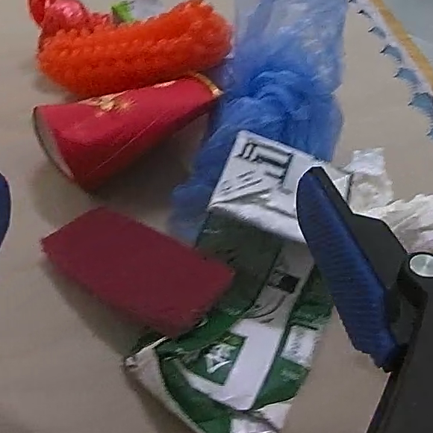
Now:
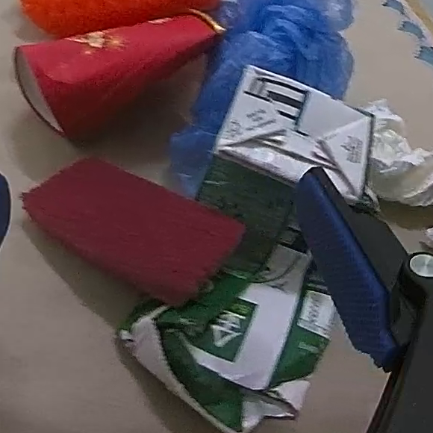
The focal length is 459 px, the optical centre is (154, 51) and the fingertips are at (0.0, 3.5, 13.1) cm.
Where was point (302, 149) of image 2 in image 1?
[285, 205]
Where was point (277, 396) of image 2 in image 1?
[260, 416]
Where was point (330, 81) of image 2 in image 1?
[319, 137]
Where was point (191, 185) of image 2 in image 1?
[191, 233]
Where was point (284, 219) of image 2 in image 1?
[272, 263]
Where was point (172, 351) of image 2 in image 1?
[169, 375]
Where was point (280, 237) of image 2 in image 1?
[268, 279]
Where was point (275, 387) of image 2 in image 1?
[259, 408]
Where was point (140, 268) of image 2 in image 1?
[143, 304]
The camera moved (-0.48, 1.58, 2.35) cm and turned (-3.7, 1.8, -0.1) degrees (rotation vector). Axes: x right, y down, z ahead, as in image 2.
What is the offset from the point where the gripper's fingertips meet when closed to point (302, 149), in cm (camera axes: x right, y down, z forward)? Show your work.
Same point in image 1: (285, 205)
Lens distortion: large, but it has little effect on this depth
With the camera's turn undone = (285, 205) rotated by (3.7, -1.8, 0.1) degrees = (267, 172)
Disparity in x = 267 - 302 = -35 px
Pixels from centre = 267 - 154 = 113 px
Depth = (focal length × move right - pixels from centre × move ahead) / disparity = (459 × (-0.48) - 113 × 2.35) / (-35) = (-220.32 - 265.55) / (-35) = -485.87 / (-35) = 13.9 cm
Right of the camera ≈ 4.8 cm
Down from the camera ≈ 3.2 cm
From the fingertips = (right, down, depth) - fingertips = (4.8, 3.2, 13.9) - (0.0, 3.5, 13.1) = (4.8, -0.3, 0.8) cm
Would the fingertips close on that exact spot? maybe
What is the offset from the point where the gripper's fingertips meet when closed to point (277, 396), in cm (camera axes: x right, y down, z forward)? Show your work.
Same point in image 1: (260, 416)
Lens distortion: large, but it has little effect on this depth
With the camera's turn undone = (260, 416) rotated by (3.7, -1.8, 0.1) degrees = (240, 368)
Disparity in x = 240 - 277 = -37 px
Pixels from centre = 240 - 154 = 86 px
Depth = (focal length × move right - pixels from centre × move ahead) / disparity = (459 × (-0.48) - 86 × 2.35) / (-37) = (-220.32 - 202.1) / (-37) = -422.42 / (-37) = 11.4 cm
Right of the camera ≈ 4.0 cm
Down from the camera ≈ 11.3 cm
From the fingertips = (right, down, depth) - fingertips = (4.0, 11.3, 11.4) - (0.0, 3.5, 13.1) = (4.0, 7.8, -1.7) cm
Would the fingertips close on that exact spot? no
